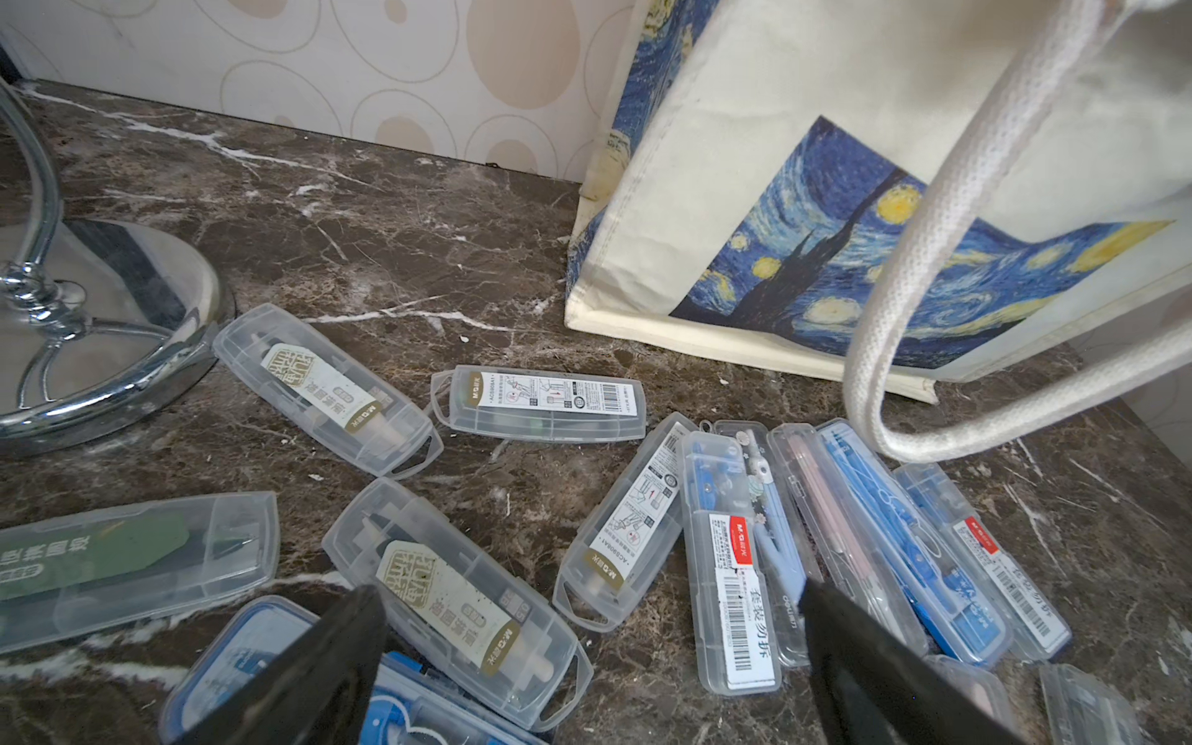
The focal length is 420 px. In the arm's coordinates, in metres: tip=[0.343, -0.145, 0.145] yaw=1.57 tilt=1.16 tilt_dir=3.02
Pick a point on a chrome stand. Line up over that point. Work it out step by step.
Chrome stand: at (113, 298)
Where the gripper would land: (520, 666)
Gap right in the picture ≈ -0.243 m
Gap up in the picture ≈ 0.154 m
Picture right, in the arm's axes = (cos(yaw), sin(yaw)) = (cos(1.57), sin(1.57)) = (0.001, 1.000)
Picture up, in the arm's axes = (-sin(yaw), cos(yaw)) = (-1.000, 0.001)
Move = gap right * picture right + gap up * picture up = -0.243 * (0.001, 1.000) + 0.154 * (-1.000, 0.001) = (-0.154, -0.243) m
New position = tip + move = (0.343, -0.145) + (-0.154, -0.243) = (0.189, -0.388) m
Distance to move = sqrt((-0.154)^2 + (-0.243)^2) = 0.288 m
Lined up before the move (within 0.02 m)? 0.288 >= 0.02, so no
